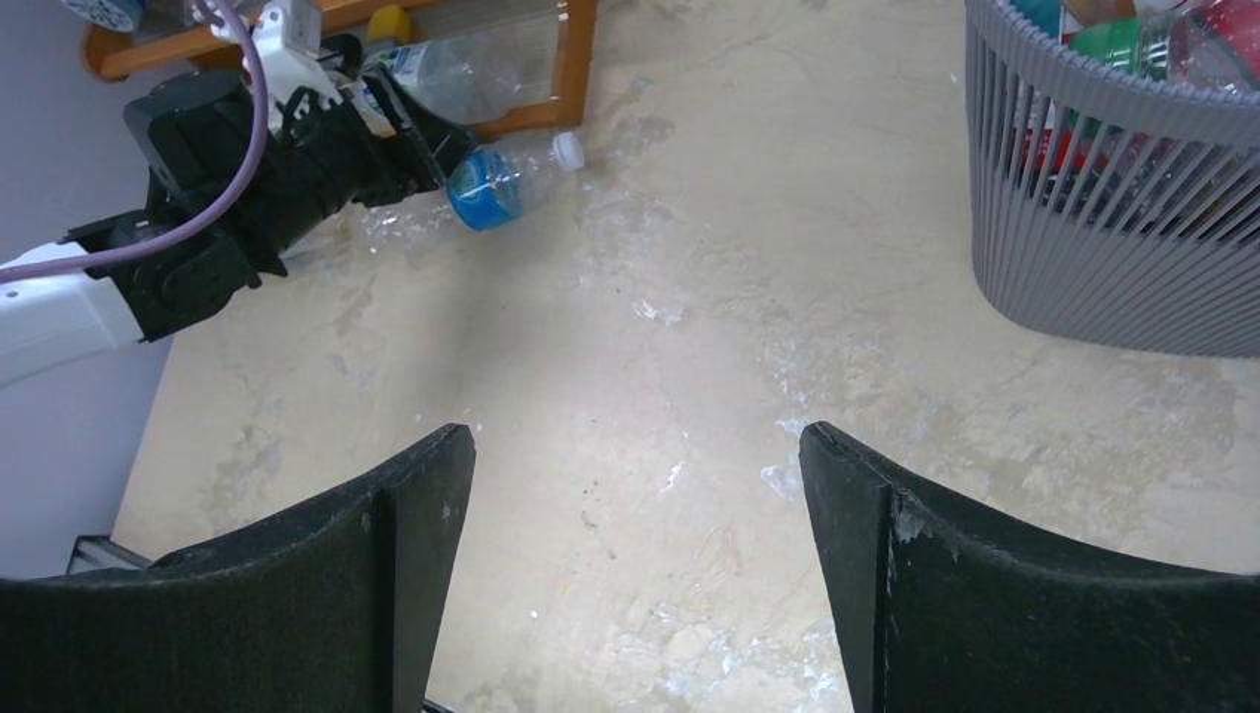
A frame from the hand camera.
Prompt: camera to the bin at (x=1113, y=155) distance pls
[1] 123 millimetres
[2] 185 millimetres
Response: 2

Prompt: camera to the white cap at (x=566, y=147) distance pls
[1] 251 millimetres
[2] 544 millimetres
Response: 2

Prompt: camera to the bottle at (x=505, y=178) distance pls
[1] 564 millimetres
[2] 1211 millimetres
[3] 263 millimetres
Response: 1

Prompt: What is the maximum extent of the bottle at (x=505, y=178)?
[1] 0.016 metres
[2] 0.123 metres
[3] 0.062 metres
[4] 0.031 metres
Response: 2

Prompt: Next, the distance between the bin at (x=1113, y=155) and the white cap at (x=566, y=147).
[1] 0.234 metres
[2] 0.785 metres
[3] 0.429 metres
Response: 3

